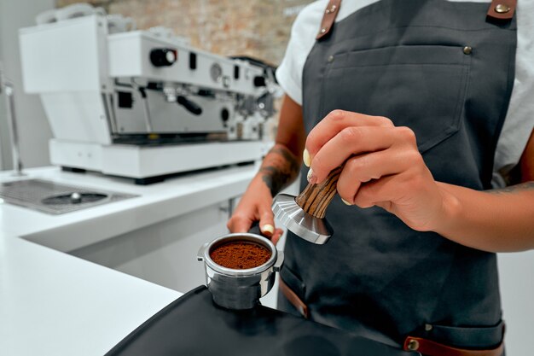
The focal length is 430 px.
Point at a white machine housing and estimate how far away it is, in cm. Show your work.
Position in the image: (142, 99)
Opposite edges: (23, 72), (262, 128)
Apparent size = sqrt((262 - 23)^2 + (128 - 72)^2) = 245 px
Real size ≈ 68.7 cm
Depth = focal length * real size / apparent size = 430 * 68.7 / 245 = 120.6 cm
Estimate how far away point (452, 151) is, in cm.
57.2
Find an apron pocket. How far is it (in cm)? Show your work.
Position in the image: (403, 88)
Opposite edges: (324, 79), (464, 95)
Apparent size = sqrt((464 - 324)^2 + (95 - 79)^2) = 141 px
Real size ≈ 19.6 cm
Depth = focal length * real size / apparent size = 430 * 19.6 / 141 = 59.8 cm
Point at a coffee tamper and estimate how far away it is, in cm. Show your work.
Position in the image: (308, 209)
Opposite edges: (291, 230), (342, 167)
Apparent size = sqrt((342 - 291)^2 + (230 - 167)^2) = 81 px
Real size ≈ 8.2 cm
Depth = focal length * real size / apparent size = 430 * 8.2 / 81 = 43.5 cm
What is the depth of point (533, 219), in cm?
52.7
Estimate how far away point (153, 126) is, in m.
1.23
